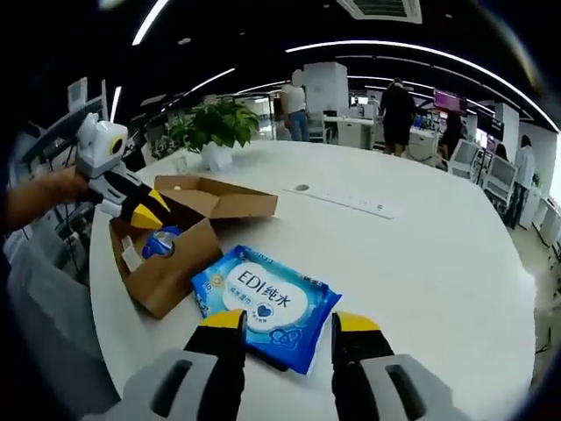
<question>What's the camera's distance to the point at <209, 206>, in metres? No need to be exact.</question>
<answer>0.32</answer>
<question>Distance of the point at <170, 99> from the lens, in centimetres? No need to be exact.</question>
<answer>423</answer>
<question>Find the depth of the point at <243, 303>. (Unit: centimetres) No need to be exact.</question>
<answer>20</answer>
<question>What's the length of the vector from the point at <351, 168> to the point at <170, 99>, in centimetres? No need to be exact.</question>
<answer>685</answer>
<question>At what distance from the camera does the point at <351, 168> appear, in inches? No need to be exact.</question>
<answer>24</answer>
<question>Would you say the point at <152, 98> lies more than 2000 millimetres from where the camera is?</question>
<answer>yes</answer>
